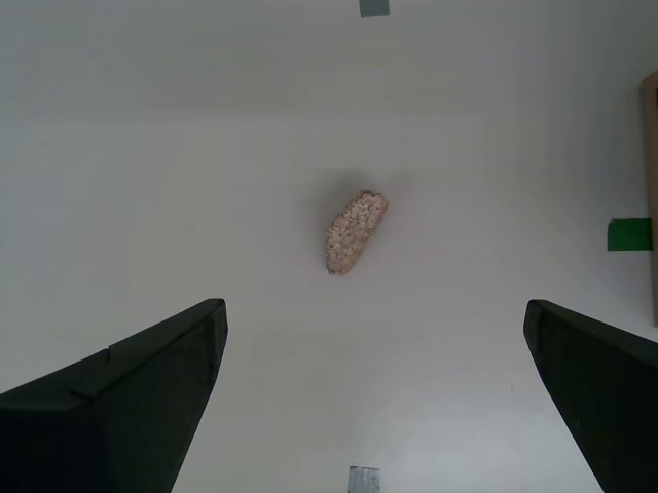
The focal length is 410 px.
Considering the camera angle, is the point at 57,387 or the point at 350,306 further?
the point at 350,306

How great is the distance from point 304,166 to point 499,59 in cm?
17.0

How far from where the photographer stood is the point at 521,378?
31.5 cm

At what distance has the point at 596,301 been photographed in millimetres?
311

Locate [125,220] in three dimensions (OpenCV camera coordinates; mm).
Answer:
(-168, -24, 322)

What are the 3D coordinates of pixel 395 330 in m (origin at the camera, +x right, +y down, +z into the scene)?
(0.045, 0.062, 0.317)

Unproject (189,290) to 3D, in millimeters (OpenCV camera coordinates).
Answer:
(-117, 31, 321)

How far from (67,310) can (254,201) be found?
0.577 ft

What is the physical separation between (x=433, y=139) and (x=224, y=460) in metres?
0.30

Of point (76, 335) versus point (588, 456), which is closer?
point (588, 456)

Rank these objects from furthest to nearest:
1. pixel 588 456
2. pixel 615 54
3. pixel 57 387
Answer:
pixel 615 54 > pixel 588 456 > pixel 57 387

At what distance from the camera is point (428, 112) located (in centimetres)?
31.2

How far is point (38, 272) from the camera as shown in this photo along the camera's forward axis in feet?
1.07

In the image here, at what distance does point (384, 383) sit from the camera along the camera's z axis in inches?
12.50

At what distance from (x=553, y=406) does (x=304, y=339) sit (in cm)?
20.1

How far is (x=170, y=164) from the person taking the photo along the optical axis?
31.9cm

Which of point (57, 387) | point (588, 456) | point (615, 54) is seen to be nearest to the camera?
point (57, 387)

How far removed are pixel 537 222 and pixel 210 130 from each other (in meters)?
0.26

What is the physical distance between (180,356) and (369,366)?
253mm

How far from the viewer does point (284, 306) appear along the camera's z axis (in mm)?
319

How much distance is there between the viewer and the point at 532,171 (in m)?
0.31

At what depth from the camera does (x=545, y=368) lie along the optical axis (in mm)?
97

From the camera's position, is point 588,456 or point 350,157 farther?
point 350,157
